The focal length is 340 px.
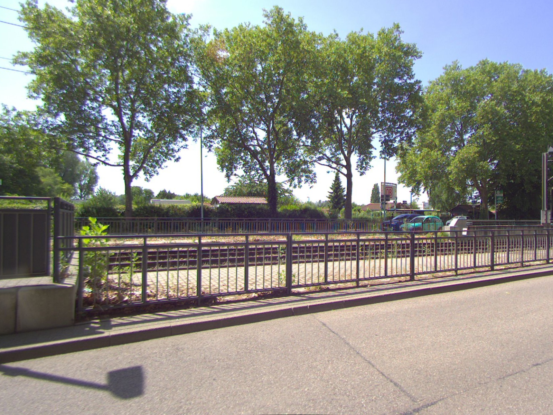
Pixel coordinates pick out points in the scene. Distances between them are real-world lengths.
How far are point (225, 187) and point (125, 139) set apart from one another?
24.0 meters

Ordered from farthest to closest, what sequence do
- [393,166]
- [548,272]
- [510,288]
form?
[393,166]
[548,272]
[510,288]

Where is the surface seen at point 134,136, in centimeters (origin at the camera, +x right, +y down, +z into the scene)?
(-1217, -585, 3028)

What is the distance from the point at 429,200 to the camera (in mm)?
65776

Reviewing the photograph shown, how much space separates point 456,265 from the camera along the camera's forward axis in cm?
752

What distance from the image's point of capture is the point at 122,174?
27.2 meters

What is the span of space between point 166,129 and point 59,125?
722 centimetres

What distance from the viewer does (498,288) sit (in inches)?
253

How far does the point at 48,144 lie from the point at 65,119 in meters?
1.95

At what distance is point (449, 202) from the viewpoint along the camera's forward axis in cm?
6674

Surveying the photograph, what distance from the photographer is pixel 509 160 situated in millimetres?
49831

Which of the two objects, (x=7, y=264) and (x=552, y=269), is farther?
(x=552, y=269)

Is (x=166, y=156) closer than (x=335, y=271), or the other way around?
(x=335, y=271)

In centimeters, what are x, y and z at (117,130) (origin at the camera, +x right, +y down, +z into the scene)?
(-1078, -503, 2402)

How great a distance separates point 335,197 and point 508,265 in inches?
2518

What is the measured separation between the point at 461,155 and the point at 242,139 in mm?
27837

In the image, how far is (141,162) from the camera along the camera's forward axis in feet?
90.2

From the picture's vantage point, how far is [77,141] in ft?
82.9

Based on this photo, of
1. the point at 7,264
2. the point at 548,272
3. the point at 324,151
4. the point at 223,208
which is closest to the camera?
the point at 7,264

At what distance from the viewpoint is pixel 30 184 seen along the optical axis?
67.0 metres

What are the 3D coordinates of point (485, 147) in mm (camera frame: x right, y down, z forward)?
(27449, -7549, 43101)

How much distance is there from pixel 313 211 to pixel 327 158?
6.71 meters
